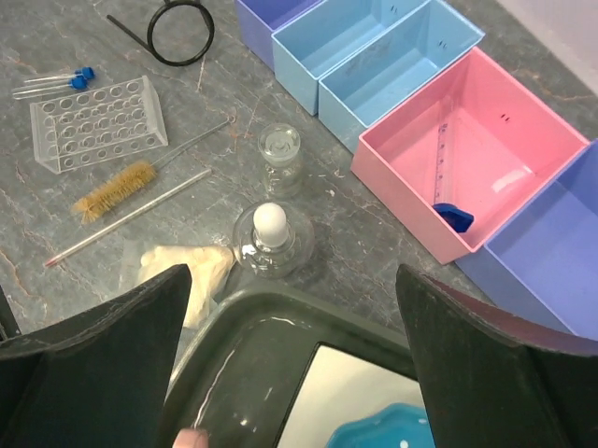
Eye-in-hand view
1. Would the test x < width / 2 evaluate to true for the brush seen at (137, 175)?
yes
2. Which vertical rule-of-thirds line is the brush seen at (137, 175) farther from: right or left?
right
